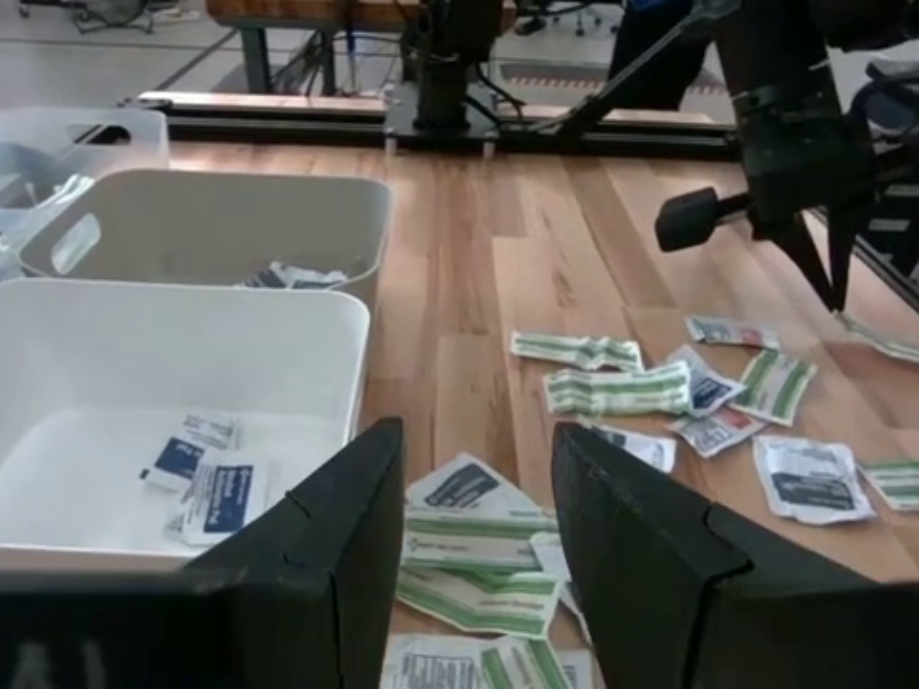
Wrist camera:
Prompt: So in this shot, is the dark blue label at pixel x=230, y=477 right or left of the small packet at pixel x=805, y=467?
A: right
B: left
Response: B: left

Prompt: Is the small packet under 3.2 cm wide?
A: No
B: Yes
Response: A: No

